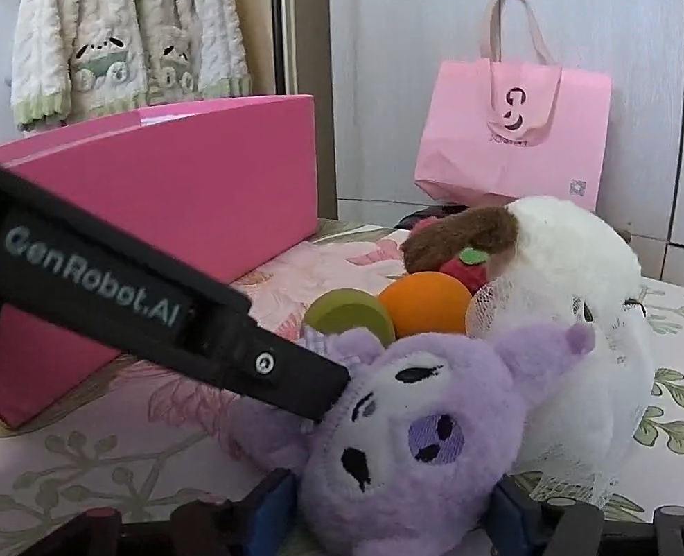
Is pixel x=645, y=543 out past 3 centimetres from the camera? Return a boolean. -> true
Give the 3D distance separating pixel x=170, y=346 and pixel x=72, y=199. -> approx. 16.0 centimetres
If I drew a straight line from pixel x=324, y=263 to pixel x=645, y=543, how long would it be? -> approx. 28.9 centimetres
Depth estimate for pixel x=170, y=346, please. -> approx. 8.4 centimetres
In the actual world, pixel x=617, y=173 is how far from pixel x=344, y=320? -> approx. 83.4 centimetres
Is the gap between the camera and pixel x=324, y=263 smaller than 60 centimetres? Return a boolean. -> true
